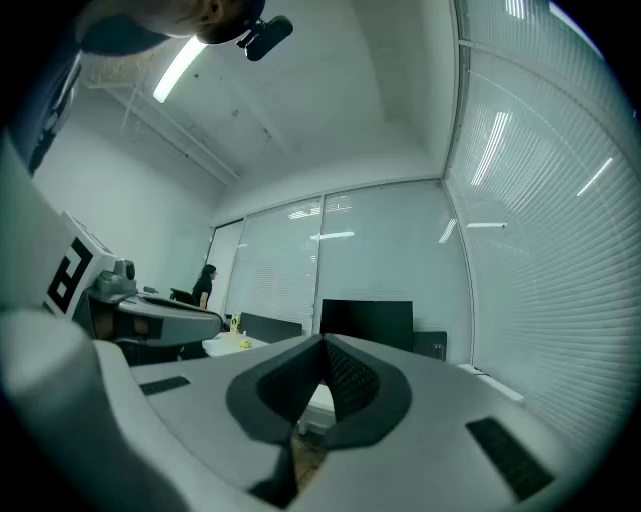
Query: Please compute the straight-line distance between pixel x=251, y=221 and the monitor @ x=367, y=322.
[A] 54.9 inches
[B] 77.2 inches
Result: [B] 77.2 inches
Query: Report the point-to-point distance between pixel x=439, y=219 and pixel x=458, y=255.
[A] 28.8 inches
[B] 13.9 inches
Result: [B] 13.9 inches
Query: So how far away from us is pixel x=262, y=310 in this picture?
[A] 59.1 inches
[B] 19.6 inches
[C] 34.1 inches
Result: [A] 59.1 inches
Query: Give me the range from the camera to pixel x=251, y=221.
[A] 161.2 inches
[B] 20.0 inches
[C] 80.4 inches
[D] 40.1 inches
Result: [C] 80.4 inches
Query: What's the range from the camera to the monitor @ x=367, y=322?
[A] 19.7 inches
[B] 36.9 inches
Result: [B] 36.9 inches
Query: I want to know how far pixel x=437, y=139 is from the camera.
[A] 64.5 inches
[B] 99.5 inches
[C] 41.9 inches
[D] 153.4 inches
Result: [C] 41.9 inches
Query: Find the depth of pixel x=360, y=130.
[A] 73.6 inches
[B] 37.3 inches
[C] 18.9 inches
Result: [A] 73.6 inches
